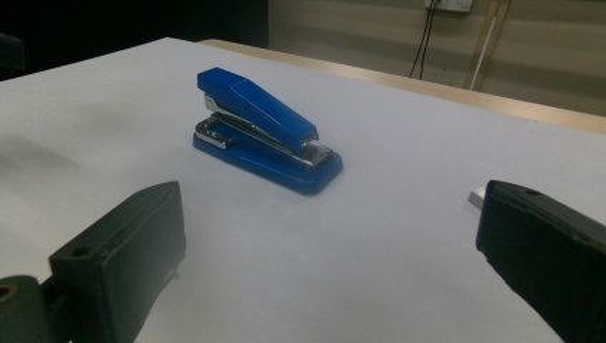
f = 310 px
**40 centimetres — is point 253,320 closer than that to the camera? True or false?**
true

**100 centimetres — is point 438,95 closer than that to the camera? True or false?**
true

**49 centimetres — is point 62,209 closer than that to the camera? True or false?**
true

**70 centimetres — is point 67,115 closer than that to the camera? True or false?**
true

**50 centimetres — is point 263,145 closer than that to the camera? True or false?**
true

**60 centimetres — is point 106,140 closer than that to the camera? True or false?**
true

